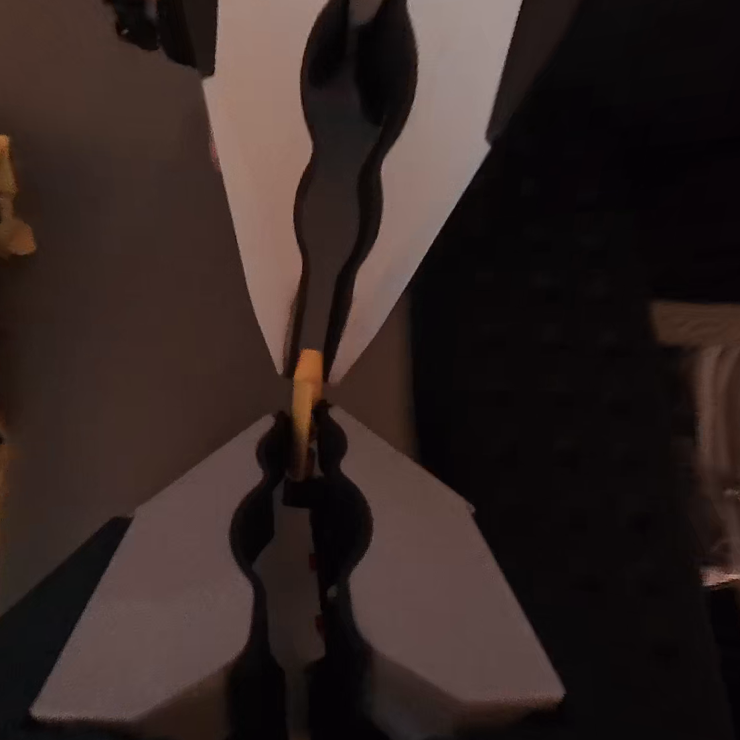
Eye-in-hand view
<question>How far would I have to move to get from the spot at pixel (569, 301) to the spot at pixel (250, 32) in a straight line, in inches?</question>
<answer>I'd say 5.9 inches.</answer>
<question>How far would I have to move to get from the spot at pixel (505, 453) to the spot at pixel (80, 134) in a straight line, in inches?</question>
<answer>I'd say 7.3 inches.</answer>
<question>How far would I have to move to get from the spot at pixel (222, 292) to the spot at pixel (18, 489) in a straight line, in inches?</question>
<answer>I'd say 3.7 inches.</answer>
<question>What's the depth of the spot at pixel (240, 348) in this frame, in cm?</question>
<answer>It's roughly 18.8 centimeters from the lens.</answer>
